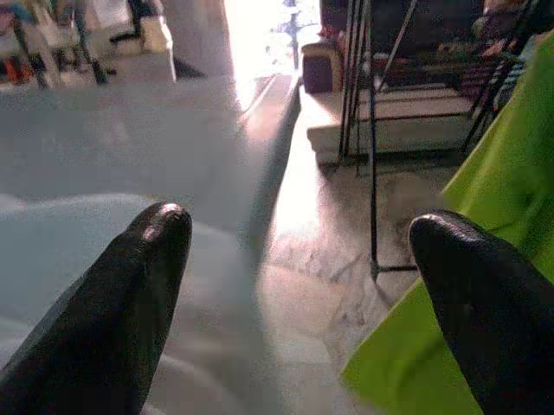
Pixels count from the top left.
What's the z-distance of point (154, 361) from the camera?
Answer:
about 0.076 m
Distance, point (505, 265) to point (331, 312)?
Answer:
about 0.949 m
please estimate depth for point (331, 312)
Answer:
about 0.968 m
What's the camera depth reading for point (249, 78)?
Answer:
about 0.474 m
What depth would a depth sensor at the camera report for point (162, 210)?
Answer:
about 0.091 m
How far back from the lens is point (475, 351)?
Answer:
about 0.073 m
